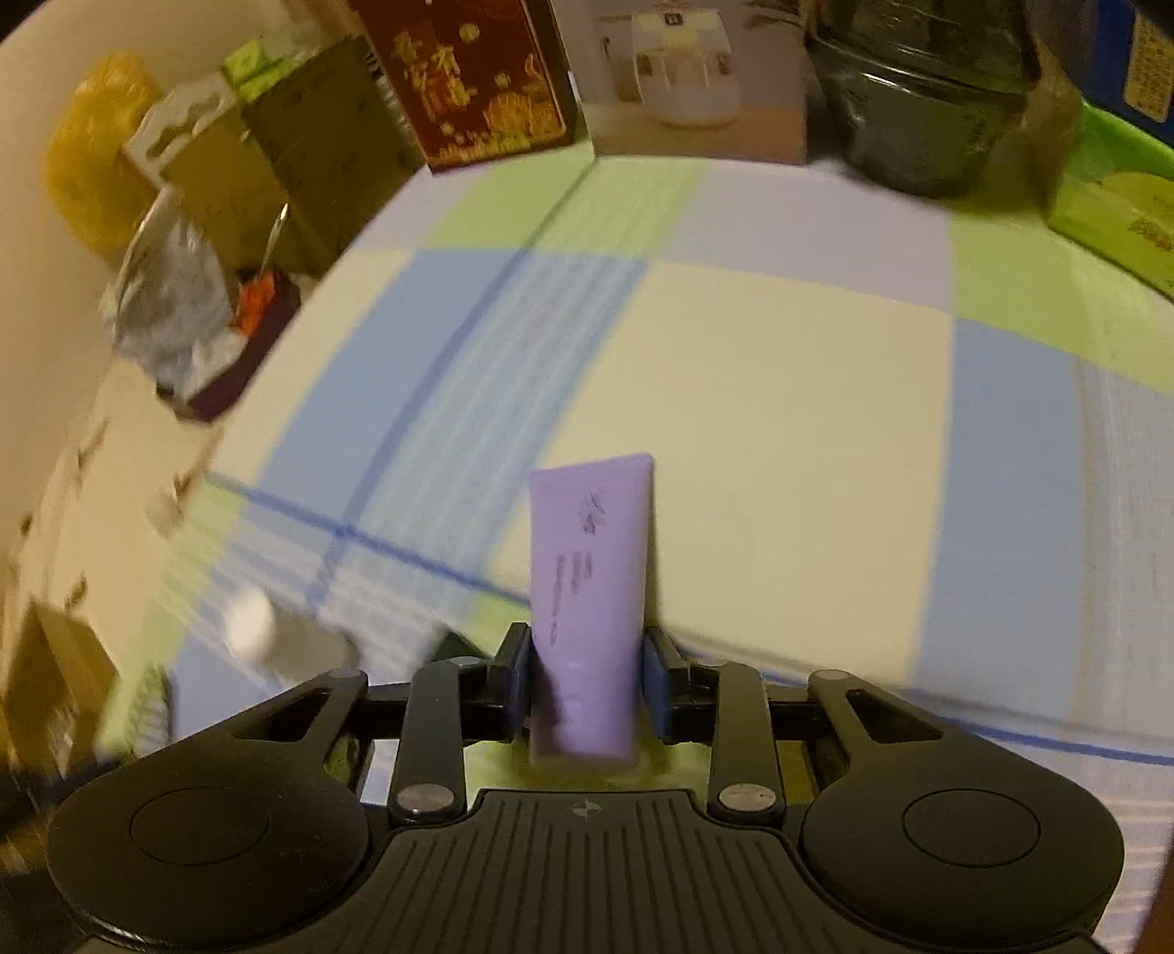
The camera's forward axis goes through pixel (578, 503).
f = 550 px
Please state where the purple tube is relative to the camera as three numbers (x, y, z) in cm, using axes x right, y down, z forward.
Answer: (0.1, 1.9, 13.6)
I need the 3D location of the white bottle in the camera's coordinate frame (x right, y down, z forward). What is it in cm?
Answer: (-10.8, 3.7, 15.2)
